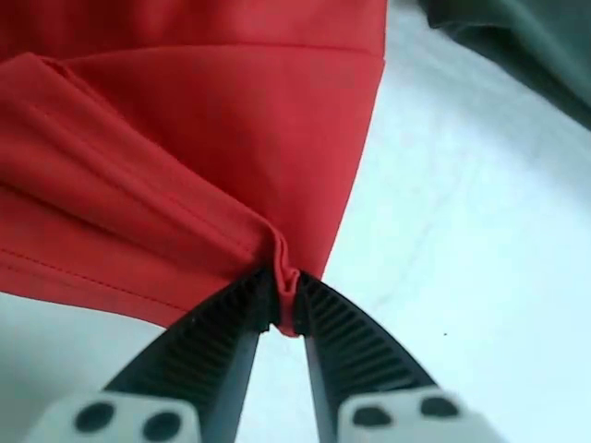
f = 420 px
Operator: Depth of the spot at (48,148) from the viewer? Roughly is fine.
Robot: Approximately 123mm.
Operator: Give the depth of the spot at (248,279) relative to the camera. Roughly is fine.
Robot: Approximately 126mm.
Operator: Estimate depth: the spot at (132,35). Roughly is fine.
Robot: Approximately 124mm.
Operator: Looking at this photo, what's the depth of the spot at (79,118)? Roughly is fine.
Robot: Approximately 123mm.
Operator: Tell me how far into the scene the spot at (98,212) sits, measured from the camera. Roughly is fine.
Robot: Approximately 129mm.
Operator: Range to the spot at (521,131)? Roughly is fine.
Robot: Approximately 162mm.
